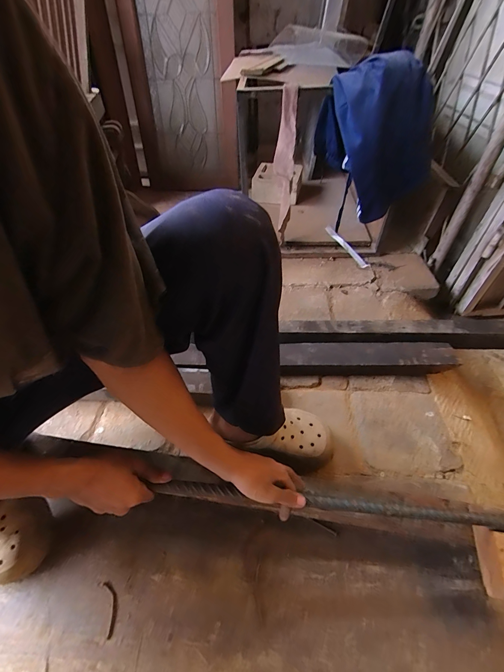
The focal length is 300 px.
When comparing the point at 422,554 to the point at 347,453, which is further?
the point at 347,453

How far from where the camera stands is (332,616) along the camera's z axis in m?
0.469

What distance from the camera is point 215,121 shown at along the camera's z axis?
1.445m

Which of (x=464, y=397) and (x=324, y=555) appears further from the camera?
(x=464, y=397)

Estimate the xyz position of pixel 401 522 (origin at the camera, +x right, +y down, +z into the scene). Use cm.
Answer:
(24.7, 31.0, 49.1)

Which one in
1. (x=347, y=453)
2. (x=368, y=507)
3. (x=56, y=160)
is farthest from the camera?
(x=347, y=453)

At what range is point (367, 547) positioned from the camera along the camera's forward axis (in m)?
0.529

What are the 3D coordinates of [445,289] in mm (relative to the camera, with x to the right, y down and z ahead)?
(720, -171, 1101)

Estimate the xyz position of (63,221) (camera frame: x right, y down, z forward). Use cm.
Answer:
(-12.1, -7.3, 19.1)

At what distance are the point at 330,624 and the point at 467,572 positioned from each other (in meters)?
0.252

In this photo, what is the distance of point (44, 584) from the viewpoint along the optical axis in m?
0.502

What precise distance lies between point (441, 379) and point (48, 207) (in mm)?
903

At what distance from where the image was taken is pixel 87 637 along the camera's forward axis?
459mm

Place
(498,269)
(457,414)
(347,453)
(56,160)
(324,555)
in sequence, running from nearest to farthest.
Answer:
(56,160) < (324,555) < (347,453) < (457,414) < (498,269)

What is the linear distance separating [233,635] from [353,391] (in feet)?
1.717

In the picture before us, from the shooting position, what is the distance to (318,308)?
95.6 cm

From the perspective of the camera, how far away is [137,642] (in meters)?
0.454

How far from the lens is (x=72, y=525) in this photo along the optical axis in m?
0.558

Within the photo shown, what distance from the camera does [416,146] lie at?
0.909 metres

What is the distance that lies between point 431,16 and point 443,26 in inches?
3.58

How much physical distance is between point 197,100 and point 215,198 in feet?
4.950

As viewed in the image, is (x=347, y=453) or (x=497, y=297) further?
(x=497, y=297)
